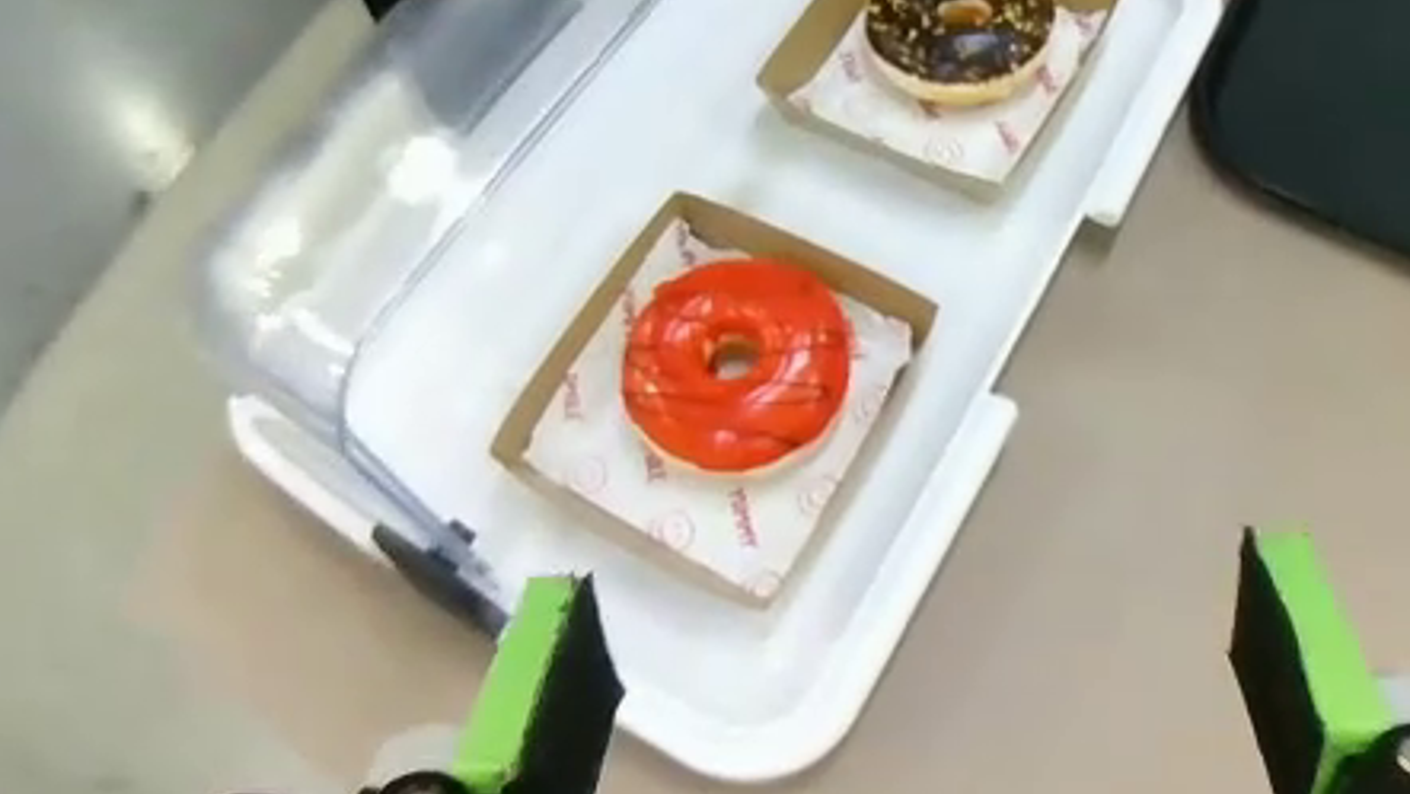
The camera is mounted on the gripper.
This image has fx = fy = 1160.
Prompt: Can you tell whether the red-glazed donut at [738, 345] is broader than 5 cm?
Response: yes

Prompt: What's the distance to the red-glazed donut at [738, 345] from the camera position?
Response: roughly 18.7 in

